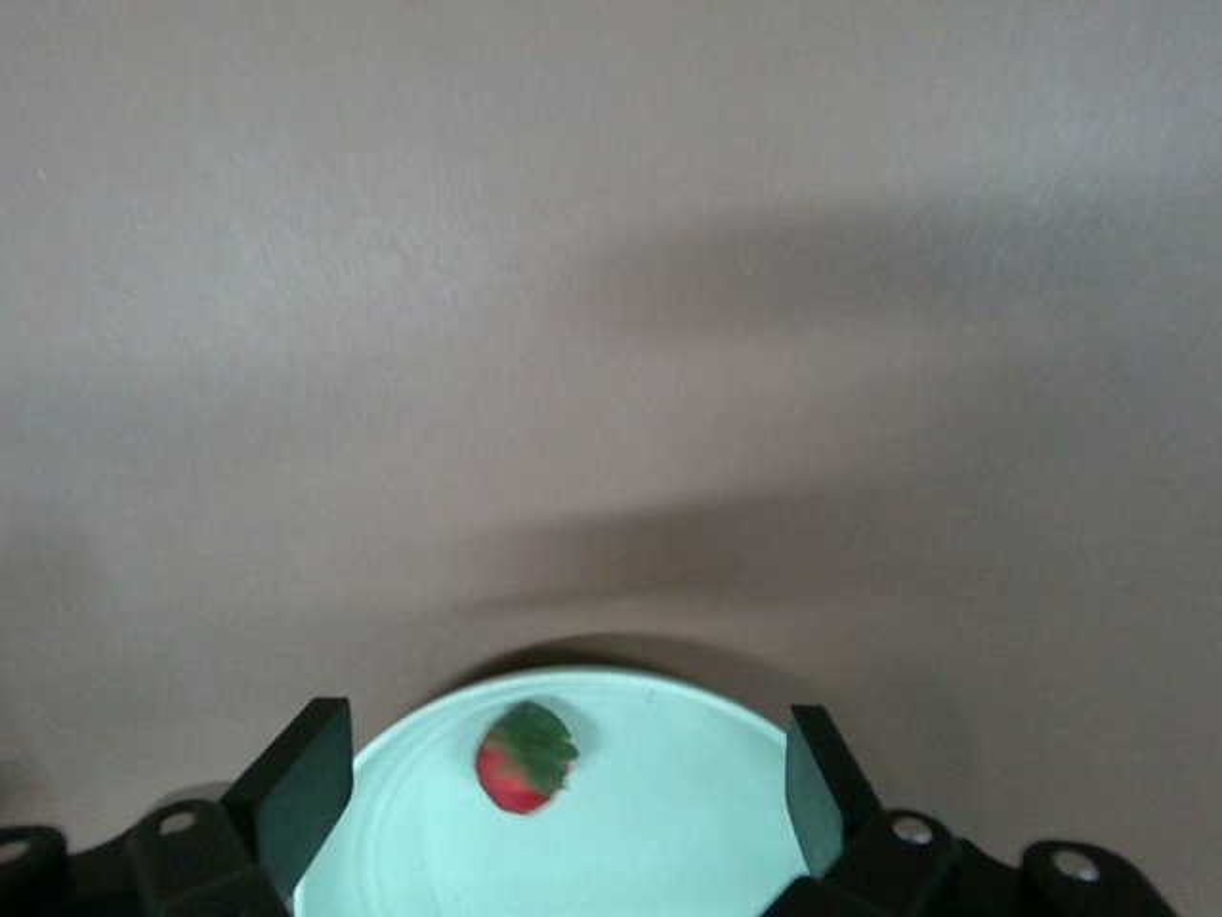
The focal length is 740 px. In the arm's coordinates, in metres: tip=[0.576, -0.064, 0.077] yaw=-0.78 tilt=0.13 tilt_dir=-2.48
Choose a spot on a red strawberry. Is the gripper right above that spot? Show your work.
Red strawberry: at (524, 755)
Spot straight below the gripper: (589, 601)
Error right in the picture ≈ -0.021 m
Error up in the picture ≈ -0.040 m
Picture right, in the arm's axes = (cos(yaw), sin(yaw)) = (cos(-0.78), sin(-0.78)) = (0.711, -0.703)
Picture up, in the arm's axes = (-sin(yaw), cos(yaw)) = (0.703, 0.711)
Move = error right × picture right + error up × picture up = -0.021 × (0.711, -0.703) + (-0.040) × (0.703, 0.711) = (-0.043, -0.014) m
Target = tip + move = (0.576, -0.064) + (-0.043, -0.014) = (0.533, -0.078) m
Distance to move = √((-0.043)² + (-0.014)²) = 0.045 m
Lined up (within 0.02 m)? 0.045 ≥ 0.02, so no
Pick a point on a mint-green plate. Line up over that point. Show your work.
Mint-green plate: at (669, 822)
Spot straight below the gripper: (589, 601)
Error right in the picture ≈ 0.026 m
Error up in the picture ≈ -0.084 m
Picture right, in the arm's axes = (cos(yaw), sin(yaw)) = (cos(-0.78), sin(-0.78)) = (0.711, -0.703)
Picture up, in the arm's axes = (-sin(yaw), cos(yaw)) = (0.703, 0.711)
Move = error right × picture right + error up × picture up = 0.026 × (0.711, -0.703) + (-0.084) × (0.703, 0.711) = (-0.041, -0.078) m
Target = tip + move = (0.576, -0.064) + (-0.041, -0.078) = (0.535, -0.142) m
Distance to move = √((-0.041)² + (-0.078)²) = 0.088 m
Lined up before the move (within 0.02 m)? 0.088 ≥ 0.02, so no
